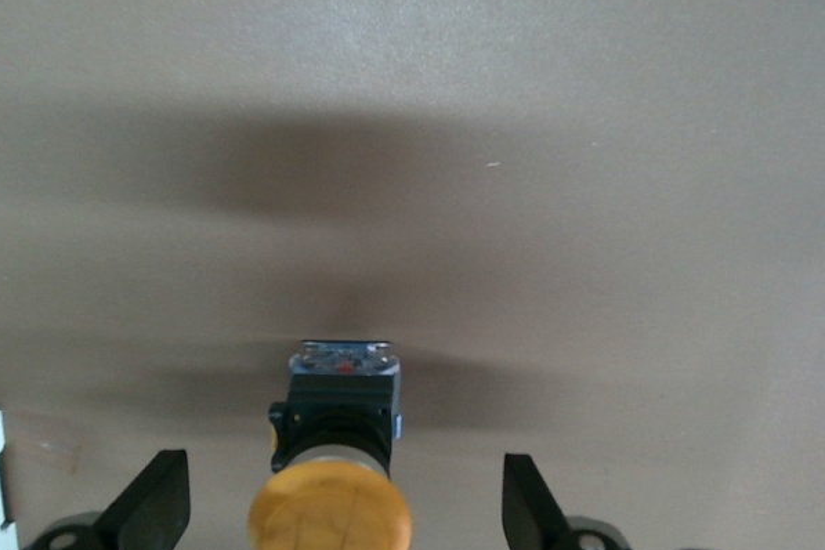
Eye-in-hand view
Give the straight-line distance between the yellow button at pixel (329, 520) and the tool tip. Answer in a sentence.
The distance from the fingertips to the yellow button at pixel (329, 520) is 44 mm.
